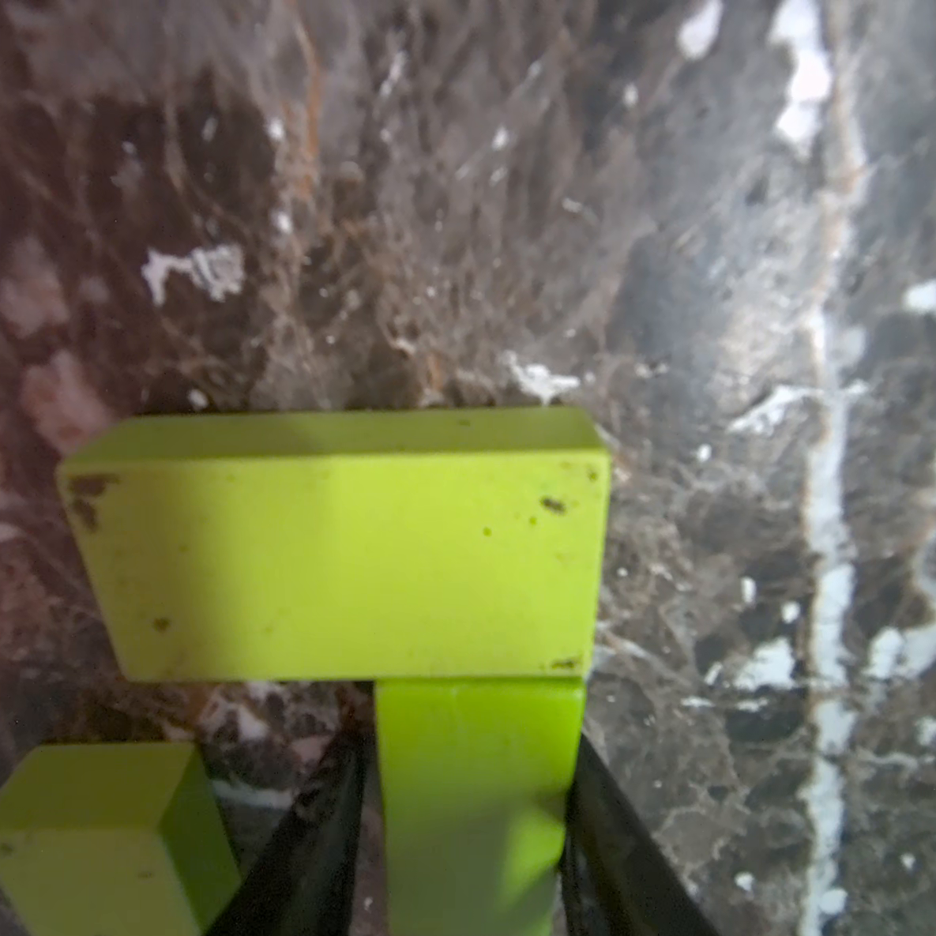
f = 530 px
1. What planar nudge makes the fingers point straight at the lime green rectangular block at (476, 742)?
right by 3 millimetres, then up by 21 millimetres
